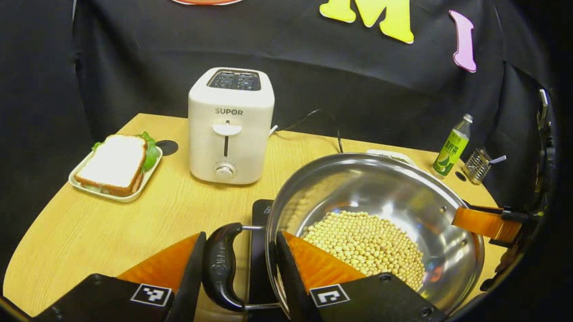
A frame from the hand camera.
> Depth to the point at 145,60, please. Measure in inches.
roughly 16.0 inches
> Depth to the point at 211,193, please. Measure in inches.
roughly 12.1 inches
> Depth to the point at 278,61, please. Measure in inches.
roughly 20.5 inches
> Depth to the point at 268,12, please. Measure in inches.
roughly 17.0 inches
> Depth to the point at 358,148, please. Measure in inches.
roughly 21.0 inches
